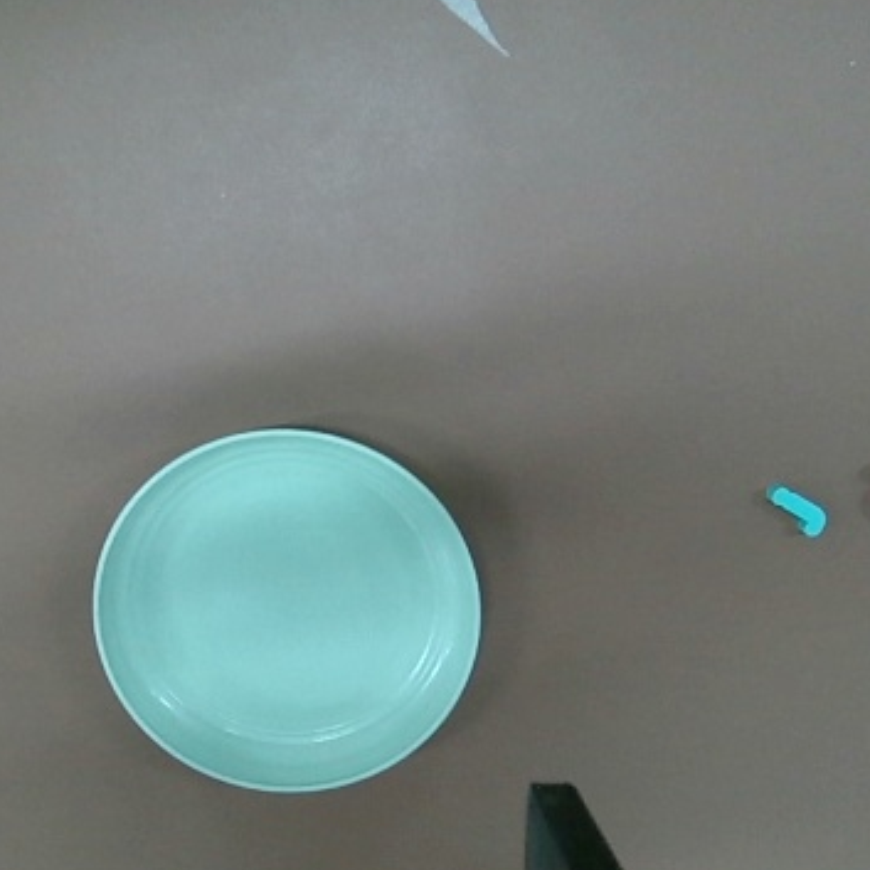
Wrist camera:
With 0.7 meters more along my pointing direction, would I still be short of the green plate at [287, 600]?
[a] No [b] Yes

[a]

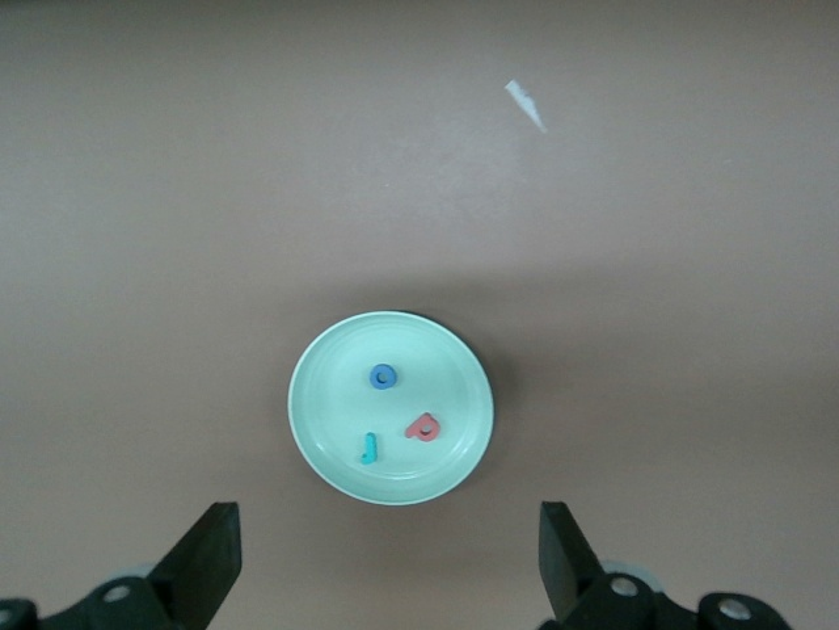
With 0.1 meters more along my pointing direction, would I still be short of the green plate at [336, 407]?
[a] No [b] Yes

[b]

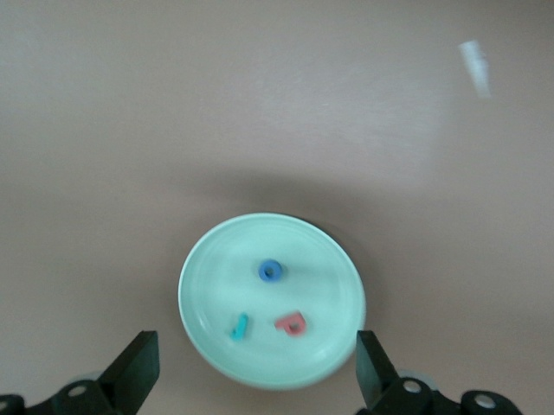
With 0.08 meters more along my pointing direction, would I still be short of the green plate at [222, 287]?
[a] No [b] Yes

[b]

